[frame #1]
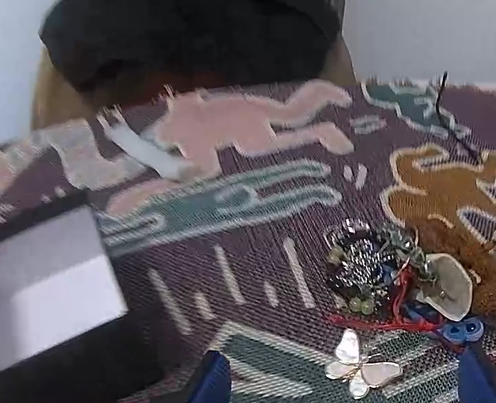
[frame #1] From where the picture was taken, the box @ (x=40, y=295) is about 264 mm away.
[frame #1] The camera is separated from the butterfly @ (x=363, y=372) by 206 mm.
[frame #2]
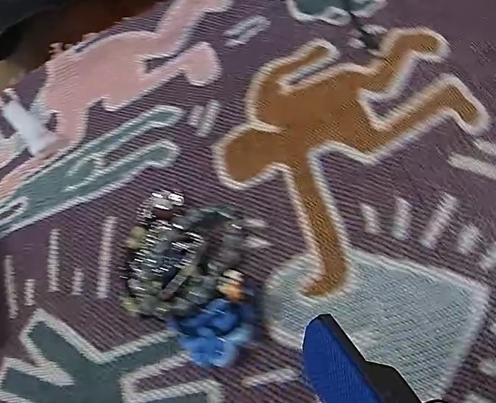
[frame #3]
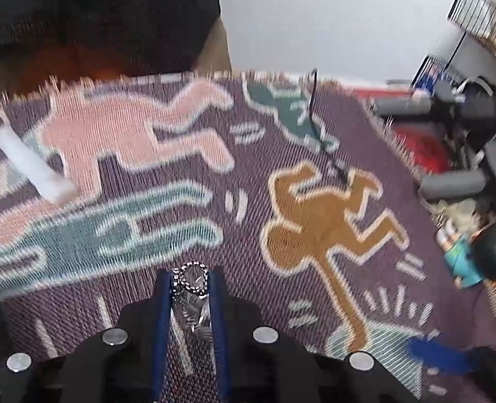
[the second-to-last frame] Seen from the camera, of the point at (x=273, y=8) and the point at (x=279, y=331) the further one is the point at (x=273, y=8).
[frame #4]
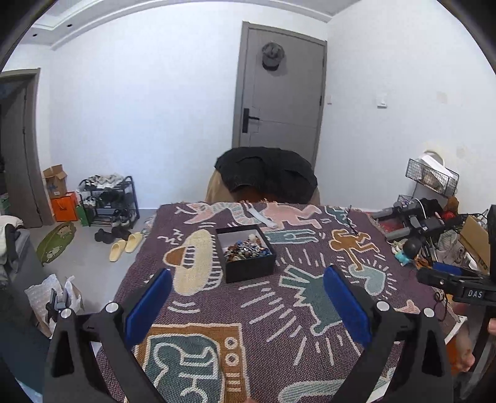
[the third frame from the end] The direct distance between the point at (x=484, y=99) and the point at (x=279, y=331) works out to 191 mm.
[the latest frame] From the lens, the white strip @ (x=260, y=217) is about 603 mm away.
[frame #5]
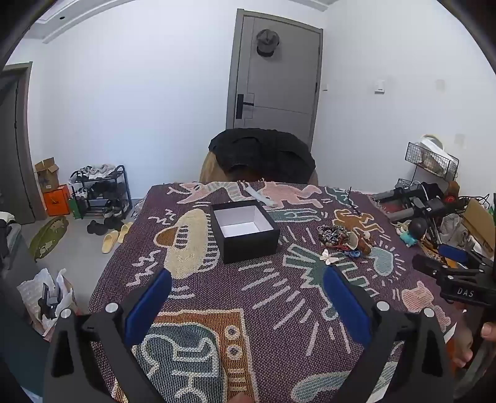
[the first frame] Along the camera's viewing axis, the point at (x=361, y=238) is 282 mm out.
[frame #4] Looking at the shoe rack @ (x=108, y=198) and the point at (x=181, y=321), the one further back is the shoe rack @ (x=108, y=198).
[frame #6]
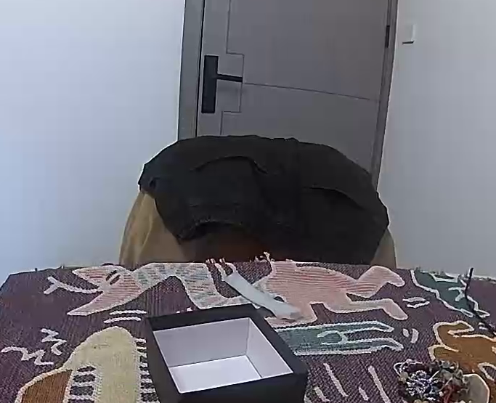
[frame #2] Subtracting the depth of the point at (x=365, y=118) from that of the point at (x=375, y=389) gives -196 mm.
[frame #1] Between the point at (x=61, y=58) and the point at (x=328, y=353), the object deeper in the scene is the point at (x=61, y=58).
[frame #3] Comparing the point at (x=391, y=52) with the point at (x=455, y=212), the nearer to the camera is the point at (x=455, y=212).
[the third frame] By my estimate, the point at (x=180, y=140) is 314 mm from the camera.
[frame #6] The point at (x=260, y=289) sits 582 mm from the camera.
